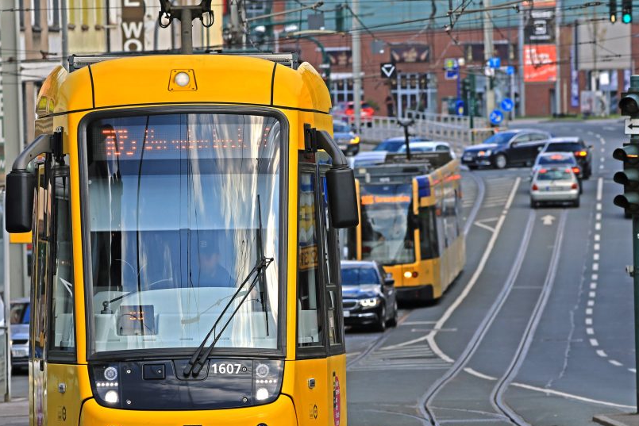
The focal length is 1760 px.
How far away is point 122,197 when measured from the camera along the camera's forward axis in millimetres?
12121

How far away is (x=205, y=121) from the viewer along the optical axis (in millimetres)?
12297

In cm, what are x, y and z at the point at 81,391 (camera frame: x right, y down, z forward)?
(-159, 119, 1168)

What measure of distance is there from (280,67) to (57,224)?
1.96 metres

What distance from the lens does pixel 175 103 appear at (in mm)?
12305

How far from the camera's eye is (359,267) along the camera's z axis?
41311mm

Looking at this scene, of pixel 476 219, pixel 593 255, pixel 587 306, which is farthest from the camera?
pixel 476 219

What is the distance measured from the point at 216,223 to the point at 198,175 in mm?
361

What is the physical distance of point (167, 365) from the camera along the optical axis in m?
11.6

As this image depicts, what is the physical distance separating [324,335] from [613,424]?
994 centimetres

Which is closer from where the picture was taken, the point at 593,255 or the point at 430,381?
the point at 430,381

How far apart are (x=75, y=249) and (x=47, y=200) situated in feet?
2.52

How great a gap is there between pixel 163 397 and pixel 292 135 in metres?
2.10

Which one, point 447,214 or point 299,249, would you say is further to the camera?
point 447,214

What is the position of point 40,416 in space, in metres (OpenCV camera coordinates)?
(-2.00, 1.46, 12.55)

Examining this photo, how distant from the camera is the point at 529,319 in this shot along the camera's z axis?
4243cm

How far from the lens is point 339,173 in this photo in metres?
12.3

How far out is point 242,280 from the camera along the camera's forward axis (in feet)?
39.3

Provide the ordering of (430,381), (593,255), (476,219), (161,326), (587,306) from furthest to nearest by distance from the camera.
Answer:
1. (476,219)
2. (593,255)
3. (587,306)
4. (430,381)
5. (161,326)

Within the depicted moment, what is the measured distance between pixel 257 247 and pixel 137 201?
0.89 metres

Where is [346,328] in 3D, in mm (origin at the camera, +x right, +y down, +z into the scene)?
(623, 2675, 40556)

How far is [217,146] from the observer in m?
12.2
